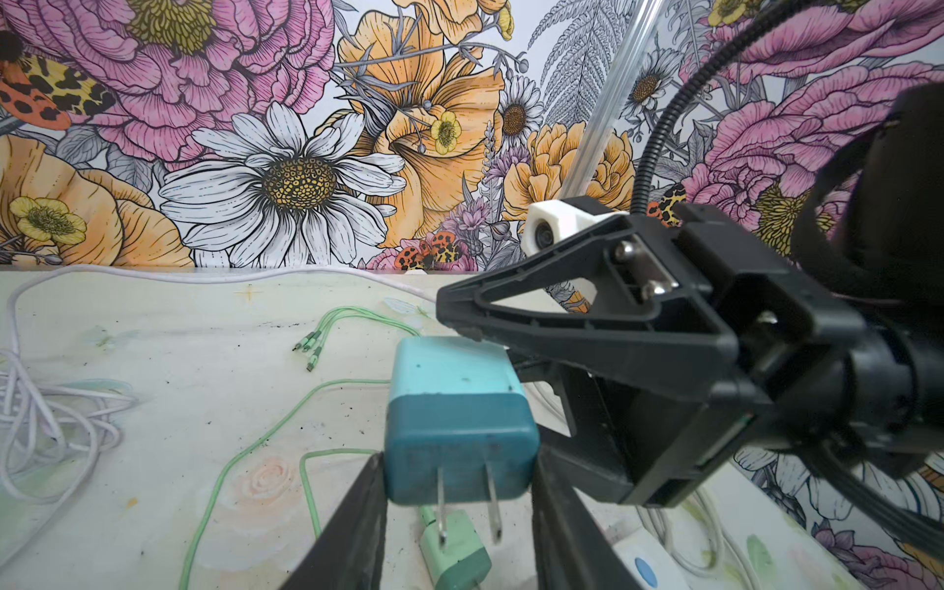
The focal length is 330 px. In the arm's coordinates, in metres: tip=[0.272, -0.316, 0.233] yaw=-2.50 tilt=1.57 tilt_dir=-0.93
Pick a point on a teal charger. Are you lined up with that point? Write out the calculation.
Teal charger: at (460, 421)
Going straight down, the gripper lands at: (457, 475)
Offset right in the picture ≈ -0.004 m
Offset up in the picture ≈ 0.001 m
Picture right, in the arm's axes = (cos(yaw), sin(yaw)) = (cos(-2.50), sin(-2.50)) = (-0.801, -0.598)
Picture up, in the arm's axes = (-sin(yaw), cos(yaw)) = (0.598, -0.801)
Move = offset right × picture right + offset up × picture up = -0.004 × (-0.801, -0.598) + 0.001 × (0.598, -0.801) = (0.004, 0.002) m
Goal = tip + move = (0.272, -0.316) + (0.004, 0.002) = (0.276, -0.314) m
Distance to move = √(0.004² + 0.002²) = 0.004 m
Lined up (within 0.02 m)? 0.004 < 0.02, so yes
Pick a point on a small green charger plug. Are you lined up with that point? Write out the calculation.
Small green charger plug: at (460, 562)
Going straight down, the gripper lands at: (457, 475)
Offset right in the picture ≈ 0.061 m
Offset up in the picture ≈ 0.074 m (measured in the arm's xy plane; from this camera angle, the point appears below the landing spot)
Picture right, in the arm's axes = (cos(yaw), sin(yaw)) = (cos(-2.50), sin(-2.50)) = (-0.801, -0.598)
Picture up, in the arm's axes = (-sin(yaw), cos(yaw)) = (0.598, -0.801)
Move = offset right × picture right + offset up × picture up = 0.061 × (-0.801, -0.598) + 0.074 × (0.598, -0.801) = (-0.005, -0.096) m
Goal = tip + move = (0.272, -0.316) + (-0.005, -0.096) = (0.267, -0.412) m
Distance to move = √((-0.005)² + (-0.096)²) = 0.096 m
Lined up (within 0.02 m)? 0.096 ≥ 0.02, so no
